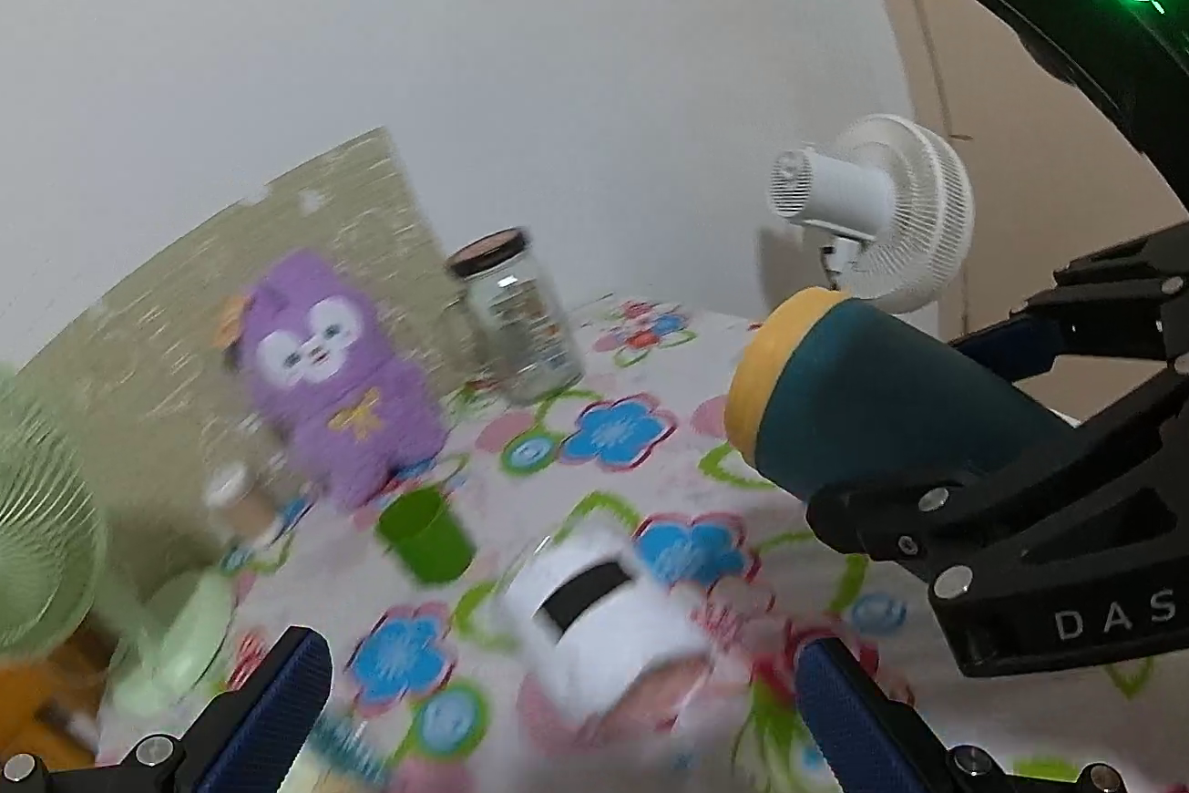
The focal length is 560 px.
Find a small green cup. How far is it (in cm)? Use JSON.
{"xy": [419, 525], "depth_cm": 35.2}
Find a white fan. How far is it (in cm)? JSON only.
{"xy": [890, 191], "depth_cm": 57.5}
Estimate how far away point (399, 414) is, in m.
0.456
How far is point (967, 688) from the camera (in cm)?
17.4
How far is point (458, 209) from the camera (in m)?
0.528
